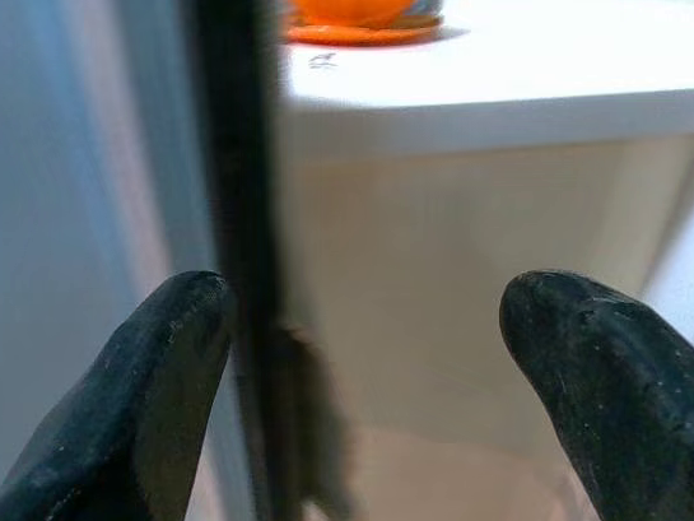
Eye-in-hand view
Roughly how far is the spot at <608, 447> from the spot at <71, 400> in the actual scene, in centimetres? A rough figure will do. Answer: 7
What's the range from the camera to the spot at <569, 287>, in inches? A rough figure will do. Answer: 3
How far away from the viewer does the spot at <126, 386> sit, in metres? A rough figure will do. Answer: 0.06
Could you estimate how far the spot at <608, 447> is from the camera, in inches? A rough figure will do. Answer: 3
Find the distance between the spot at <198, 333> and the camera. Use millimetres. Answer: 82
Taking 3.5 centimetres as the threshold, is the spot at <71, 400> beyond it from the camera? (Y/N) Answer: Y
